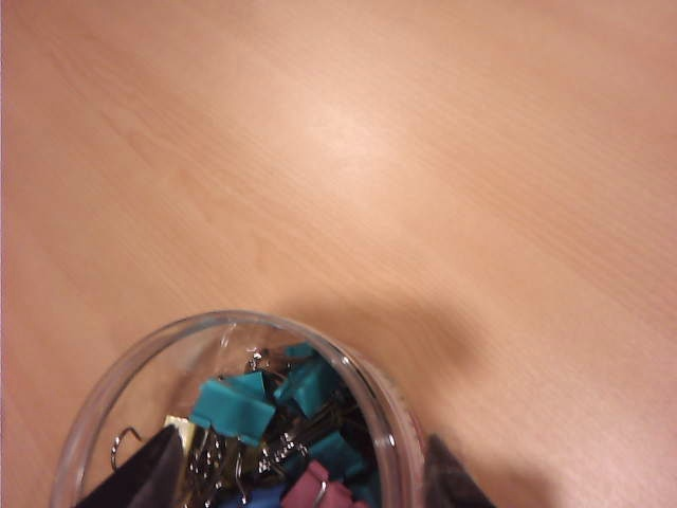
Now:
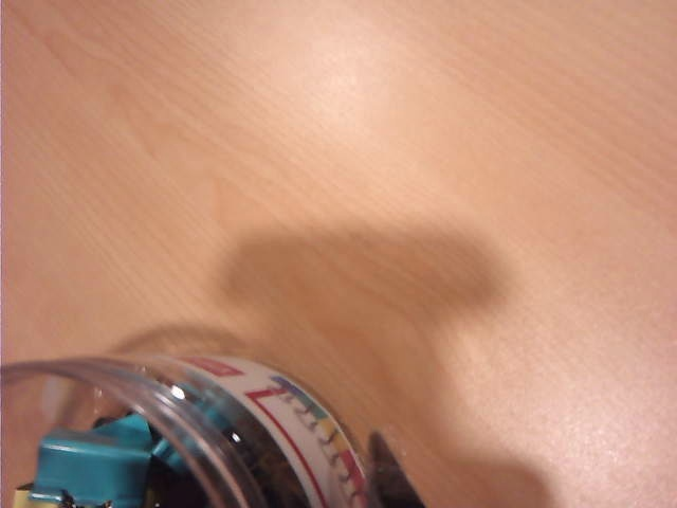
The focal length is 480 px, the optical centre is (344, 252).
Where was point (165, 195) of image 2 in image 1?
[220, 250]
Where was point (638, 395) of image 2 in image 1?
[554, 382]
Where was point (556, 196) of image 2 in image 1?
[496, 247]
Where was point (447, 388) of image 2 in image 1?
[425, 383]
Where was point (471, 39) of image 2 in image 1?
[436, 141]
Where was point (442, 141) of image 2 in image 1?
[418, 210]
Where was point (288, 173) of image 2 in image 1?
[310, 233]
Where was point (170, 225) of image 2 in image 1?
[224, 273]
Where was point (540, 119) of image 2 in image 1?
[483, 195]
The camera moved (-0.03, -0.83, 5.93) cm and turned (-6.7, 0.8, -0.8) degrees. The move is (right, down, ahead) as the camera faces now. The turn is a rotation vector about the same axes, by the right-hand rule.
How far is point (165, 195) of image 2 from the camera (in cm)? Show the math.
In image 1: (220, 250)
Lens distortion: small
With the camera's turn undone = (220, 250) rotated by (6.7, -0.8, 0.8) degrees = (212, 192)
Shift in x = 212 - 165 = 47 px
Pixels from centre = 212 - 344 = -132 px
Depth = (focal length · move right - pixels from centre · move ahead) / shift = (480 · (-0.03) - (-132) · 5.93) / 47 = (-14.4 - (-782.76)) / 47 = 768.36 / 47 = 16.3 cm
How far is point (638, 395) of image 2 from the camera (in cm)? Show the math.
In image 1: (554, 382)
Lens distortion: small
With the camera's turn undone = (554, 382) rotated by (6.7, -0.8, 0.8) degrees = (540, 326)
Shift in x = 540 - 638 = -98 px
Pixels from centre = 540 - 344 = 196 px
Depth = (focal length · move right - pixels from centre · move ahead) / shift = (480 · (-0.03) - 196 · 5.93) / (-98) = (-14.4 - 1162.28) / (-98) = -1176.68 / (-98) = 12.0 cm
